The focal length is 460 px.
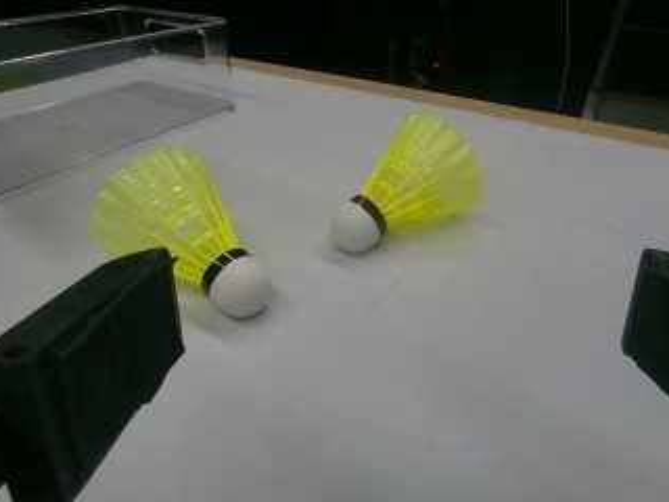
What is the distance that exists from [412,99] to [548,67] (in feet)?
3.943

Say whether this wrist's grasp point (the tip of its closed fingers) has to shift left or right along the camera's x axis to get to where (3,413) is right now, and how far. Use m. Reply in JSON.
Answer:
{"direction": "left", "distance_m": 0.054}

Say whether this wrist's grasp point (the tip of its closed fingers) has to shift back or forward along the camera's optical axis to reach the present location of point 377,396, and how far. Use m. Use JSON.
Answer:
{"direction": "forward", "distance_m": 0.059}

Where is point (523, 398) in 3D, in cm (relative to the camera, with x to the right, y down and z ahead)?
(7.2, 5.6, 16.8)

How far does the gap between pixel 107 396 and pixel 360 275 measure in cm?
17.0

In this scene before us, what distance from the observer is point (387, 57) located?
1.496 m

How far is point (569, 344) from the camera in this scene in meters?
0.189

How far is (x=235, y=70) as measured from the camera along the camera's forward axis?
53.5cm

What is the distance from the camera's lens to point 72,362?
0.191 ft

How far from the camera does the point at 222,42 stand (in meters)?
0.386

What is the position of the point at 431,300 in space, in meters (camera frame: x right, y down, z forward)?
(0.046, 0.023, 0.213)

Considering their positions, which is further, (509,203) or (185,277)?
(509,203)

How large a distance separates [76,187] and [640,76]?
1523 millimetres

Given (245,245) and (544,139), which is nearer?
(245,245)

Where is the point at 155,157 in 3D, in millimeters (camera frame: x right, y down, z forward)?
(-84, -44, 219)

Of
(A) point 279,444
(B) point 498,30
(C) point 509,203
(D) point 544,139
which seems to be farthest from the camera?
(B) point 498,30

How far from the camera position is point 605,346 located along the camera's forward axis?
0.613 ft

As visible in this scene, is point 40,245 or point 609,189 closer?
point 40,245

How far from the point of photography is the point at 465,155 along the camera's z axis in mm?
234

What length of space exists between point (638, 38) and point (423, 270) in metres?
1.428

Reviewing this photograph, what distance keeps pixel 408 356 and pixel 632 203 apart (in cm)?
20.3

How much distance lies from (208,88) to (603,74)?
1.374m

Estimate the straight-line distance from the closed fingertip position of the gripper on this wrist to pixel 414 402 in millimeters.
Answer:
75

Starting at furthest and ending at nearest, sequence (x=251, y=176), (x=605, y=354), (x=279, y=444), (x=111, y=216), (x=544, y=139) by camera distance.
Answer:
(x=544, y=139) → (x=251, y=176) → (x=111, y=216) → (x=605, y=354) → (x=279, y=444)

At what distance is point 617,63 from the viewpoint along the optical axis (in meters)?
1.293

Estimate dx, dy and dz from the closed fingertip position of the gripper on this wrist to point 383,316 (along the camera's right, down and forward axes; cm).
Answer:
(0.7, 2.1, 9.3)

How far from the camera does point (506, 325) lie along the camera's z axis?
19.9 centimetres
